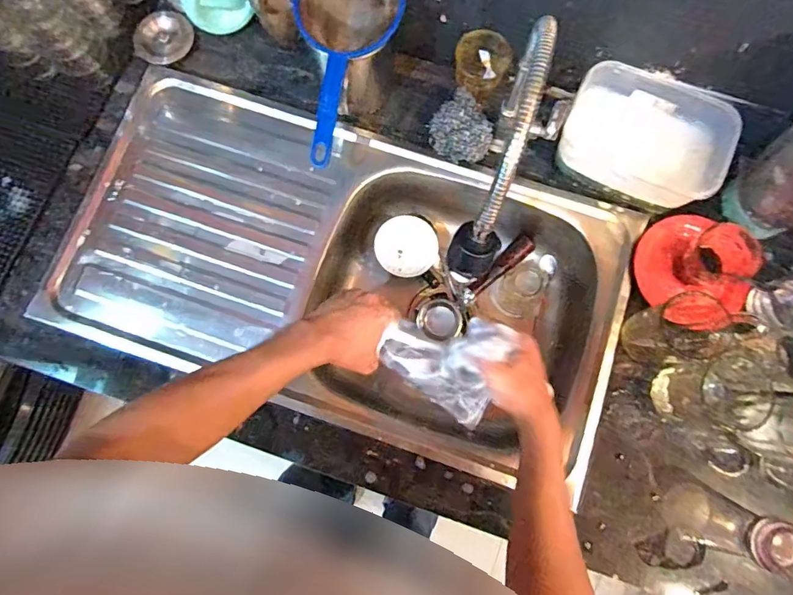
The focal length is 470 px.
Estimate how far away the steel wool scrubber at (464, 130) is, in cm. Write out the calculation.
Endpoints: (460, 87), (460, 163)
Real size: about 10.5 cm
Size in pixels = 163 - 87 = 76 px
Depth = focal length * real size / size in pixels = 470 * 10.5 / 76 = 64.9 cm
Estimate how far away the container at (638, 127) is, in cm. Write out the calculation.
Endpoints: (569, 111), (727, 173)
Real size: about 22.2 cm
Size in pixels = sqrt((727 - 569)^2 + (173 - 111)^2) = 170 px
Depth = focal length * real size / size in pixels = 470 * 22.2 / 170 = 61.4 cm
